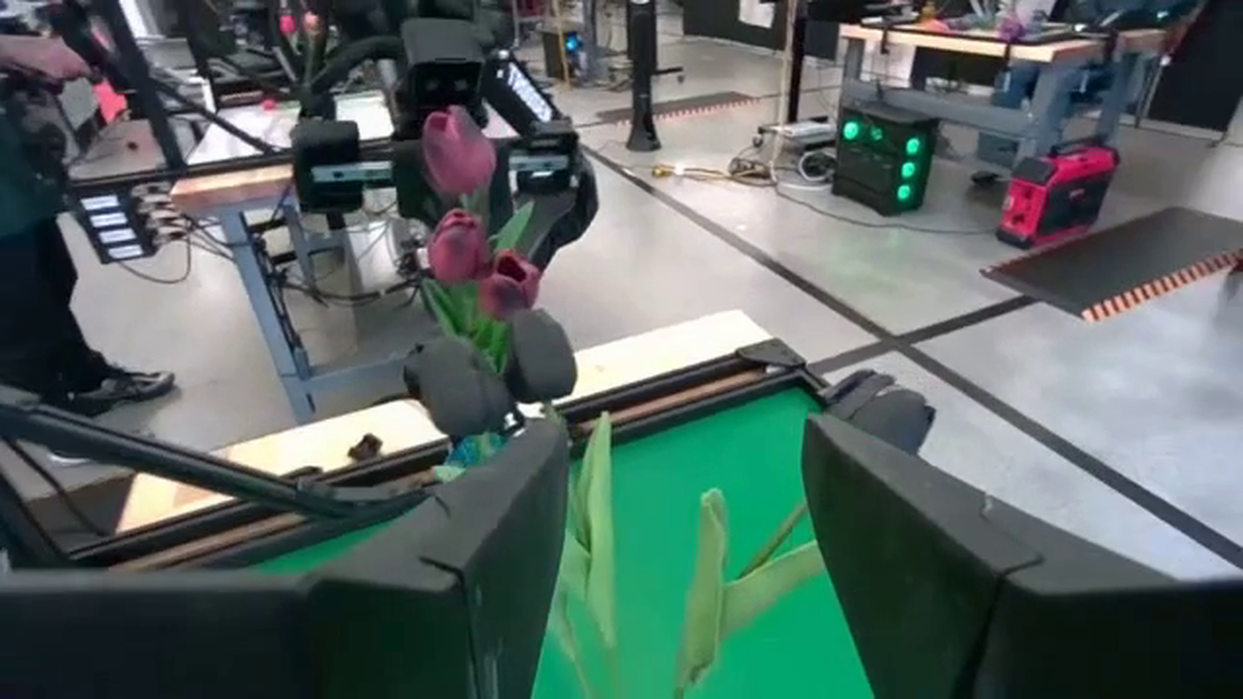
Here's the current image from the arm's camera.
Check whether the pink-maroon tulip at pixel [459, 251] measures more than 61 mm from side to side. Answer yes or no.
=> No
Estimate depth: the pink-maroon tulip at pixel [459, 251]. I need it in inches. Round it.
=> Roughly 13 in
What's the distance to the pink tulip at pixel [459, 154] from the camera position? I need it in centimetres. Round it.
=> Roughly 38 cm
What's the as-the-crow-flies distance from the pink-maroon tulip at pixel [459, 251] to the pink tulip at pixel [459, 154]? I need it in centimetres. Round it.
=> Roughly 8 cm
